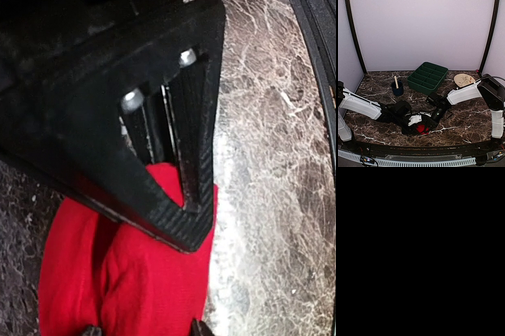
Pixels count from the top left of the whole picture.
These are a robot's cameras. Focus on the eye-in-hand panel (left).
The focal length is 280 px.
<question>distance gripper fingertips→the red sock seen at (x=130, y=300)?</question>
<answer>2.0 centimetres</answer>
